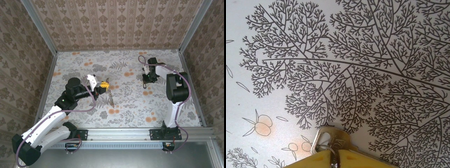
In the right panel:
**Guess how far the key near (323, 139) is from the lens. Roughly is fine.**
approx. 10 centimetres

